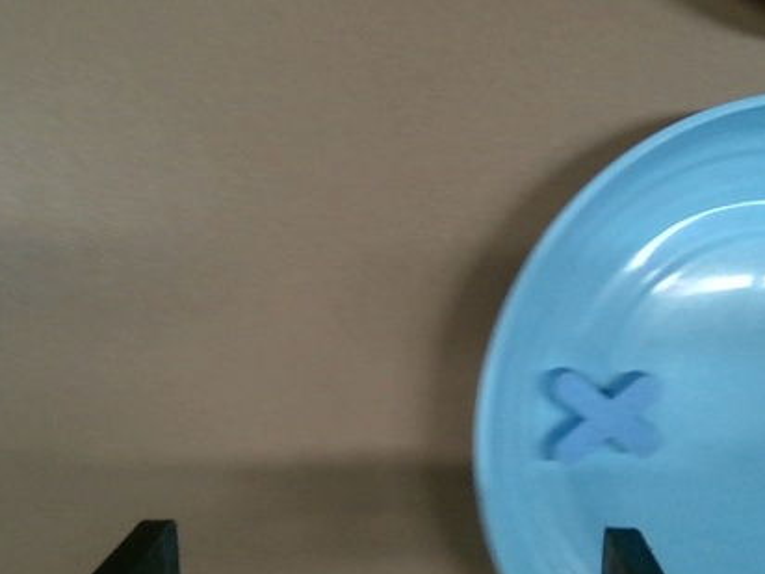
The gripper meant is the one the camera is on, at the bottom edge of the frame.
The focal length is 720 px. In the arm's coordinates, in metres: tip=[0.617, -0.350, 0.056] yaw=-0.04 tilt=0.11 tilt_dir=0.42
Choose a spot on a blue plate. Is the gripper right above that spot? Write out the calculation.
Blue plate: at (754, 363)
Where the gripper would land: (385, 479)
Gap right in the picture: about 0.119 m
Gap up in the picture: about 0.034 m
Picture right, in the arm's axes = (cos(yaw), sin(yaw)) = (cos(-0.04), sin(-0.04)) = (0.999, -0.040)
Picture up, in the arm's axes = (-sin(yaw), cos(yaw)) = (0.040, 0.999)
Move = gap right * picture right + gap up * picture up = 0.119 * (0.999, -0.040) + 0.034 * (0.040, 0.999) = (0.120, 0.029) m
New position = tip + move = (0.617, -0.350) + (0.120, 0.029) = (0.737, -0.321) m
Length of the move = sqrt(0.120^2 + 0.029^2) = 0.123 m
Lined up (within 0.02 m)? 0.123 >= 0.02, so no
